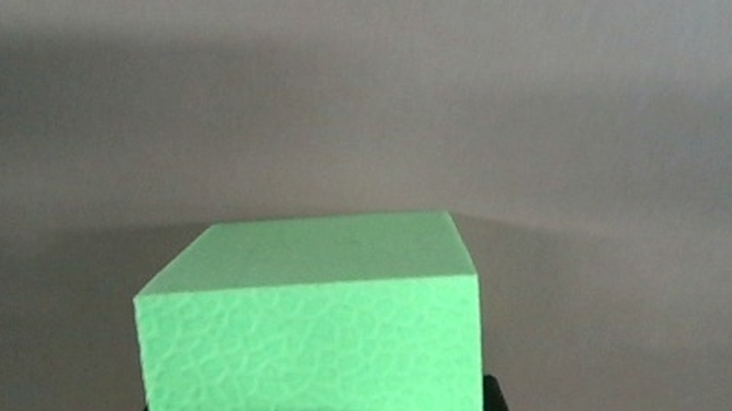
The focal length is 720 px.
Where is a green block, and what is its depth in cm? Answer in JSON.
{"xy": [310, 347], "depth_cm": 12.1}
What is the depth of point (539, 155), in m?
0.177
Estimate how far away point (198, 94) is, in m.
0.176
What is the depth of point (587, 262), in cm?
18.3
